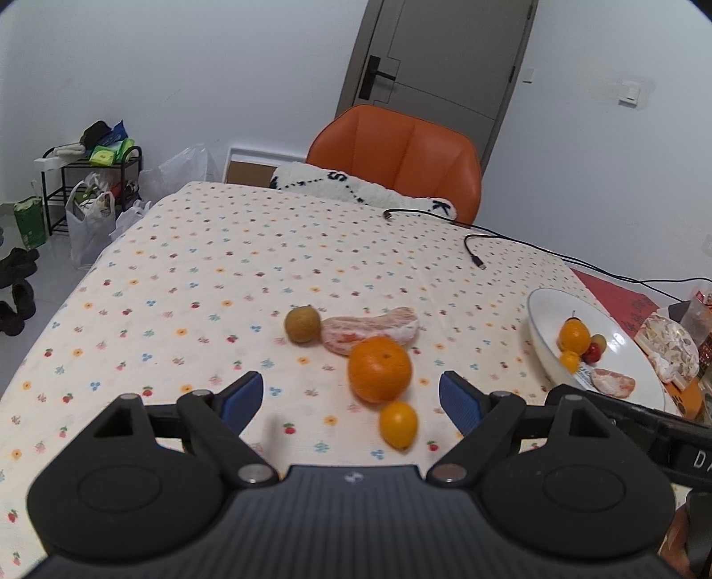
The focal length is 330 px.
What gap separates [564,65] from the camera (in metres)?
0.994

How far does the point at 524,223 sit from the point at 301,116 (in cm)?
117.2

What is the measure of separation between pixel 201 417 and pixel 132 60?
1.915 metres

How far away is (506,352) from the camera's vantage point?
0.286 metres

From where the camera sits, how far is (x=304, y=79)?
1.324 m

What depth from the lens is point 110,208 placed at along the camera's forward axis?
1160 millimetres

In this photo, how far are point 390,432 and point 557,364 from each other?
0.154 meters

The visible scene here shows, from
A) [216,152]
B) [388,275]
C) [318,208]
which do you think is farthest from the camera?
[216,152]

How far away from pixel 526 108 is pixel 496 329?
5.161 ft

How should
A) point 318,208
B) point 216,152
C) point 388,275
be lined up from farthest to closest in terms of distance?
point 216,152 → point 318,208 → point 388,275

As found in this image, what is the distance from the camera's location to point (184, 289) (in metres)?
0.244

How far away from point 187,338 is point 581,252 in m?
1.255

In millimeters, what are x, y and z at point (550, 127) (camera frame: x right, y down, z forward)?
(883, -764, 1152)

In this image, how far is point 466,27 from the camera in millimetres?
1189

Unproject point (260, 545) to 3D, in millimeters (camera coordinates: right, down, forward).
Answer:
(-14, 39, 40)

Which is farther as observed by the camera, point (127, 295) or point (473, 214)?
point (473, 214)

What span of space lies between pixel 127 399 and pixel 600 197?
1320 mm

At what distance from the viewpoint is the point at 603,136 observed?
0.860 metres

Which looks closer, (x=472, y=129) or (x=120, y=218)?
(x=120, y=218)

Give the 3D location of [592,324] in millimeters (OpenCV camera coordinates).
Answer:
(297, 34, 334)

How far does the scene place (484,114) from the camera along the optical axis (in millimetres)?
1489

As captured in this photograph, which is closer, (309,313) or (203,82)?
(309,313)

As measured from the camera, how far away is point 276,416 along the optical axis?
17.9 centimetres
